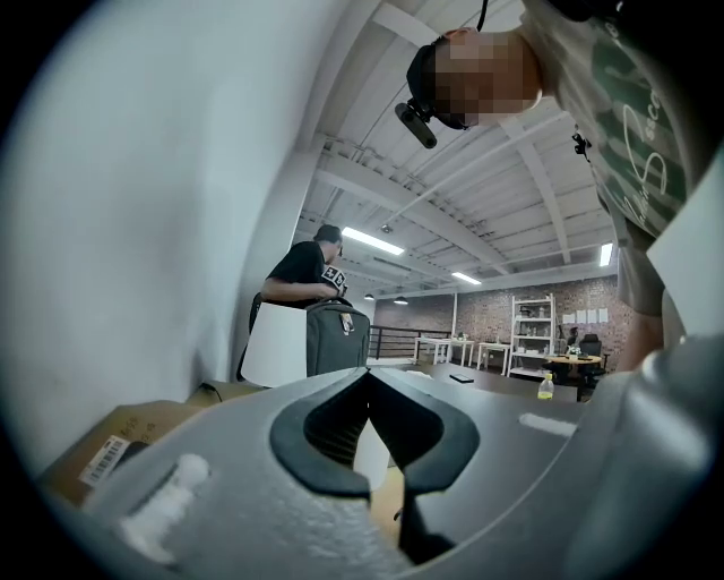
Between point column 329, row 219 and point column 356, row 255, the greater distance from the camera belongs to point column 356, row 255.
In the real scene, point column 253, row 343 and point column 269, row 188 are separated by one hundred nineteen centimetres, point to point.
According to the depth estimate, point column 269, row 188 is one hundred five centimetres from the camera.
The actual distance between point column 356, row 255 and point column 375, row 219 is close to one hundred fifty-two centimetres.
